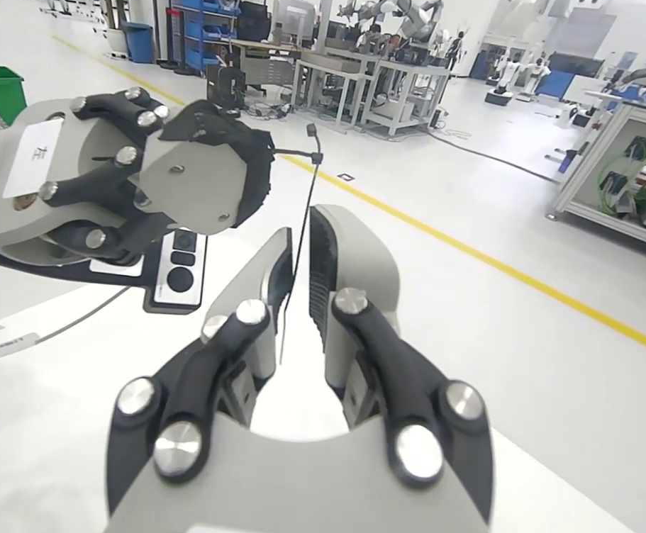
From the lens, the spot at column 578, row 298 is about 1.941 meters away.
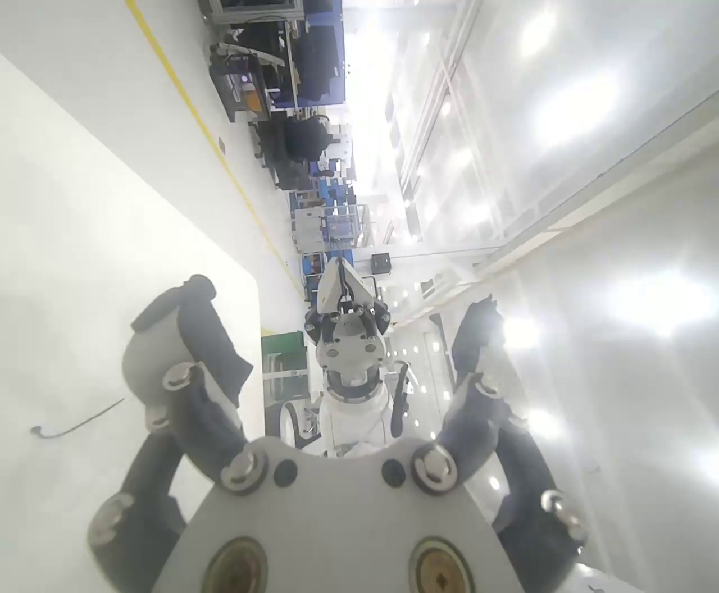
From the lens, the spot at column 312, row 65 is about 2.957 meters away.
